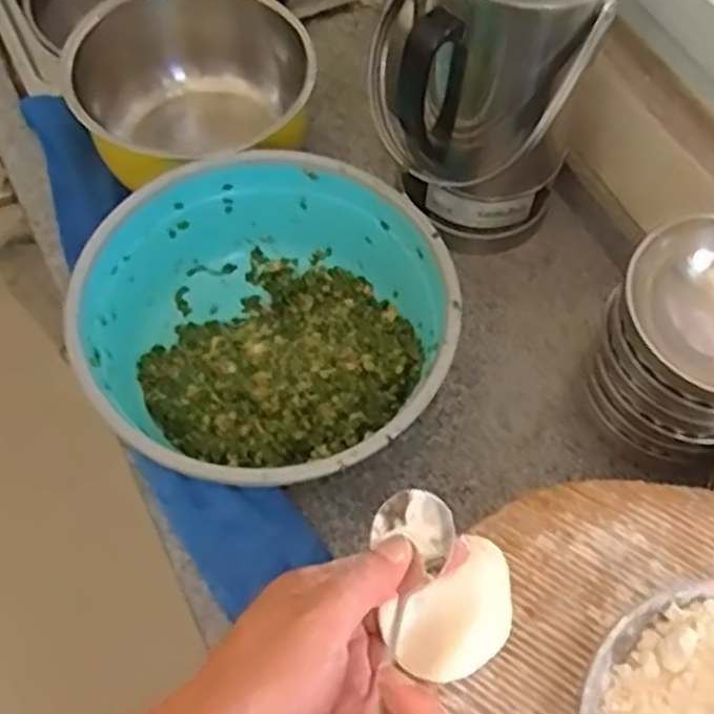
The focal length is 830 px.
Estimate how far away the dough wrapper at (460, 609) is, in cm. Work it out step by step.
Edge pixels: (463, 535), (462, 679)
Physical size ~ 6.9 cm
Size in pixels = sqrt((463 - 462)**2 + (679 - 535)**2) = 144 px
Distance = focal length * physical size / size in pixels = 830 * 6.9 / 144 = 39.8 cm
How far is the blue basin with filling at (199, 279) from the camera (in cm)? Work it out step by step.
Edge pixels: (62, 318), (461, 318)
Physical size ~ 33.1 cm
Size in pixels = 461 - 62 = 399 px
Distance = focal length * physical size / size in pixels = 830 * 33.1 / 399 = 68.9 cm
